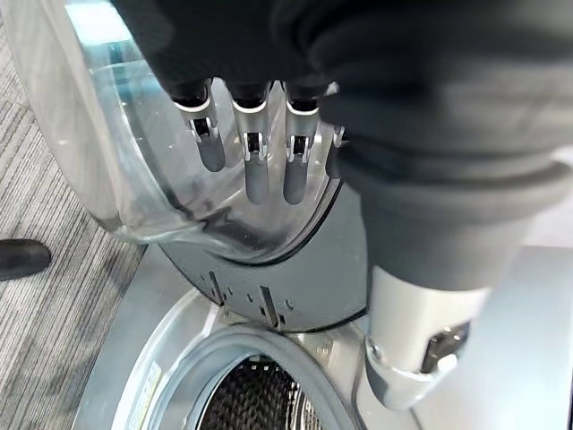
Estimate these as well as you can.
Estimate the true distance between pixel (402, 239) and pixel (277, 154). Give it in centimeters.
They're about 13.1 cm apart.
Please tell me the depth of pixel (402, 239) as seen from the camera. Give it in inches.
It's about 2.5 in away.
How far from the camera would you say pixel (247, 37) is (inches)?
Approximately 2.5 in.
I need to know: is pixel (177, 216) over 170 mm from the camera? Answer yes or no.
yes
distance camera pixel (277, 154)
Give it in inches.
Somewhere near 7.0 in.
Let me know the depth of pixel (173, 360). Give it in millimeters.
About 412 mm.
